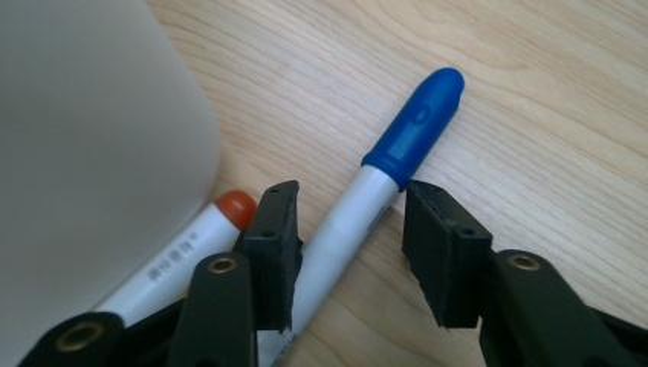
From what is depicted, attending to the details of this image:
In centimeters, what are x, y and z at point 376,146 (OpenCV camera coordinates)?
(1.7, -1.2, 10.2)

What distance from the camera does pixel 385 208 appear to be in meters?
0.110

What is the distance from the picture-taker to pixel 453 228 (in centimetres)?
6.9

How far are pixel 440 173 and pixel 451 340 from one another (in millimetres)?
54

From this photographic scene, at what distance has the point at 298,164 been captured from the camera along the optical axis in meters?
0.121

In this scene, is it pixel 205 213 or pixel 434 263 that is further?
pixel 205 213

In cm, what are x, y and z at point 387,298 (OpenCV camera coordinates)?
(2.1, 3.7, 10.6)

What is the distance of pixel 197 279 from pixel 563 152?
125 millimetres

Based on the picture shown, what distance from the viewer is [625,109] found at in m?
0.120

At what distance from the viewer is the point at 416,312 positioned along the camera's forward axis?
0.105m

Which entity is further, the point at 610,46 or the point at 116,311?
the point at 610,46

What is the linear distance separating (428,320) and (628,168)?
8.8 centimetres

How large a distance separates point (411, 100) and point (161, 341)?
8.8 centimetres

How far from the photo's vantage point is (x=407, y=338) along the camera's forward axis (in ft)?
0.338

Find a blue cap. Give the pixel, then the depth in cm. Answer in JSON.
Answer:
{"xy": [414, 126], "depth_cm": 9.7}

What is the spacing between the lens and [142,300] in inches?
3.83

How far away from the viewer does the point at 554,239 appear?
10.9cm

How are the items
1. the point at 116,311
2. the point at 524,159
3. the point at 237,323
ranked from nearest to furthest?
the point at 237,323, the point at 116,311, the point at 524,159
